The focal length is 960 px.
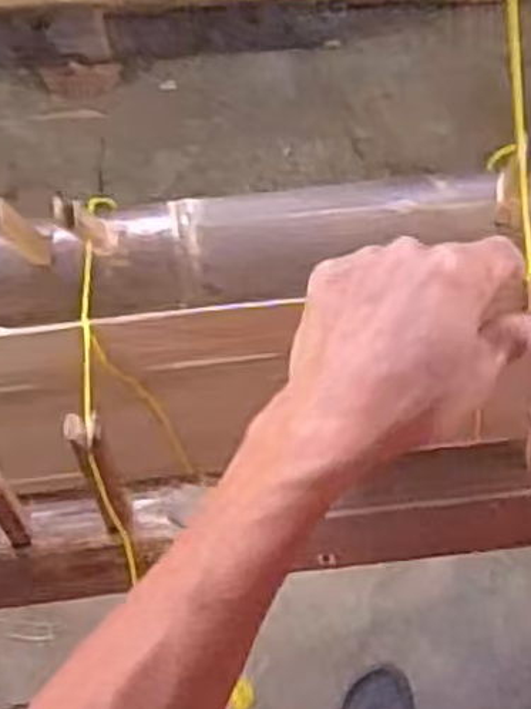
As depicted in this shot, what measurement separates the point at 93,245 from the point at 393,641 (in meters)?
0.925

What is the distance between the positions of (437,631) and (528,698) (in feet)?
0.463

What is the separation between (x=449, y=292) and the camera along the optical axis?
0.343 metres

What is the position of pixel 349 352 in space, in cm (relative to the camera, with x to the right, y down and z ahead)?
(3.0, -0.1, 33.9)

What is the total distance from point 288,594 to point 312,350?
37.09 inches

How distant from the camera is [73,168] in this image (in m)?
1.452

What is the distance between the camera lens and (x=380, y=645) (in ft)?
3.992

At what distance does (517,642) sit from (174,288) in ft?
2.934

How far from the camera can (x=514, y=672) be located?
117.1 centimetres

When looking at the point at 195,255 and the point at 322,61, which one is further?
the point at 322,61

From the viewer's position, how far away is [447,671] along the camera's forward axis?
1.195 metres

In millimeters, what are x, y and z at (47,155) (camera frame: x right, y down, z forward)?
(-315, -286, 1466)

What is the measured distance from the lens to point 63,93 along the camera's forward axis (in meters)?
1.487

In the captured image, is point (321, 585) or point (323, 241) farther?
point (321, 585)

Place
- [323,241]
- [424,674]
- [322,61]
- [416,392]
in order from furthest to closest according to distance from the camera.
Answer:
[322,61] > [424,674] > [323,241] > [416,392]

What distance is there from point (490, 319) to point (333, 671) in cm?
93.8

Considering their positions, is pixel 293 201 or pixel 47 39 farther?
pixel 47 39

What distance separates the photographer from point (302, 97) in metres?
1.411

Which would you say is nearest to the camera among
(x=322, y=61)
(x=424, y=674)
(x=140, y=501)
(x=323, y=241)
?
(x=140, y=501)

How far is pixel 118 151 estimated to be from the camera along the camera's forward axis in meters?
1.450

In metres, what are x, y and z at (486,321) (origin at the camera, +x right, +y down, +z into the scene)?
(0.087, -0.013, 0.377)

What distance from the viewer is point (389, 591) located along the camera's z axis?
123.4 cm
